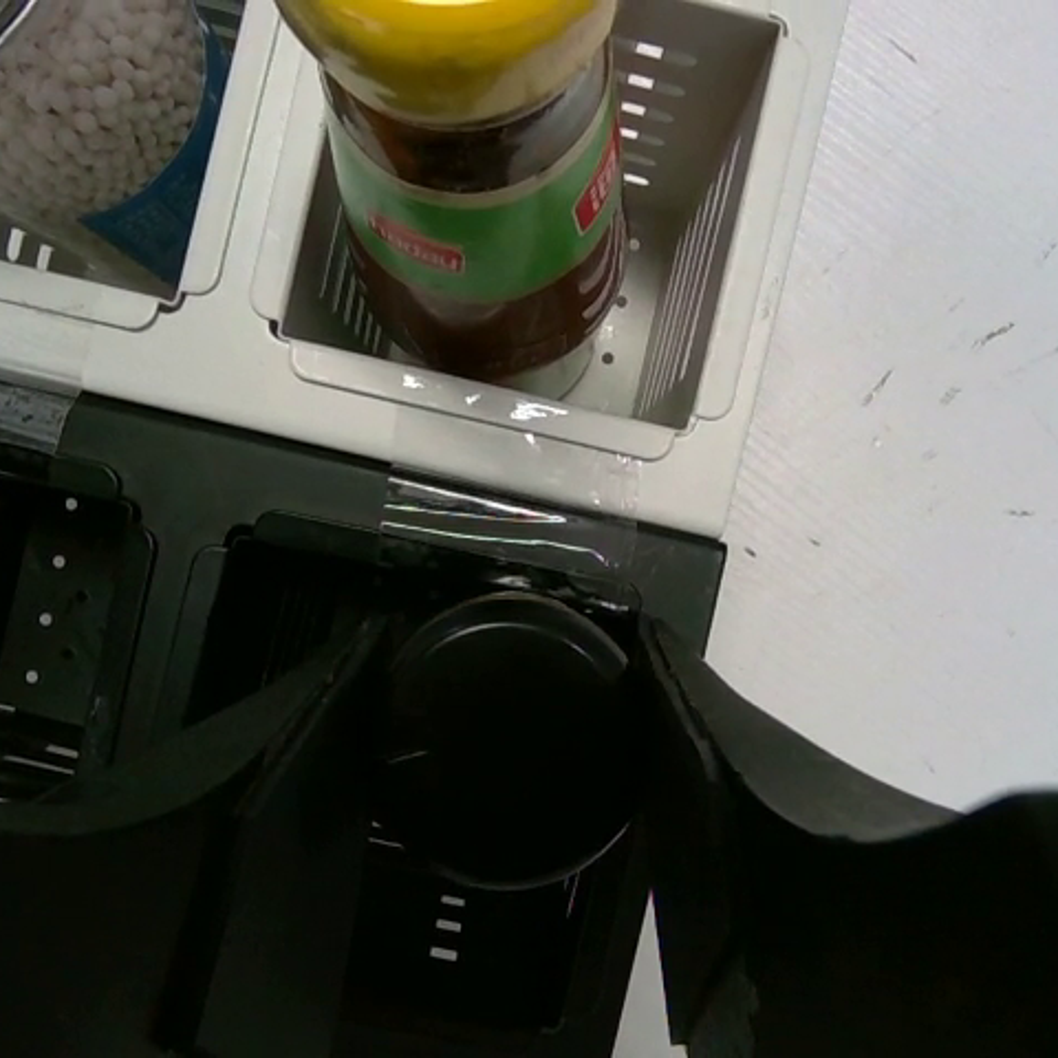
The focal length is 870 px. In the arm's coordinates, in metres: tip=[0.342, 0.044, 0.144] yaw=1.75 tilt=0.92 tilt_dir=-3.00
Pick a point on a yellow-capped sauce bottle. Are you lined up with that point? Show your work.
Yellow-capped sauce bottle: pixel (472, 109)
Going straight down, the gripper lands at: (512, 638)
Error right in the image ≈ -0.005 m
Error up in the image ≈ 0.054 m
Image right, in the arm's axes = (cos(yaw), sin(yaw)) = (cos(1.75), sin(1.75)) = (-0.178, 0.984)
Image up, in the arm's axes = (-sin(yaw), cos(yaw)) = (-0.984, -0.178)
Move = error right × image right + error up × image up = -0.005 × (-0.178, 0.984) + 0.054 × (-0.984, -0.178) = (-0.052, -0.015) m
Goal = tip + move = (0.342, 0.044) + (-0.052, -0.015) = (0.290, 0.029) m
Distance to move = √((-0.052)² + (-0.015)²) = 0.054 m
Lined up (within 0.02 m)? 0.054 ≥ 0.02, so no
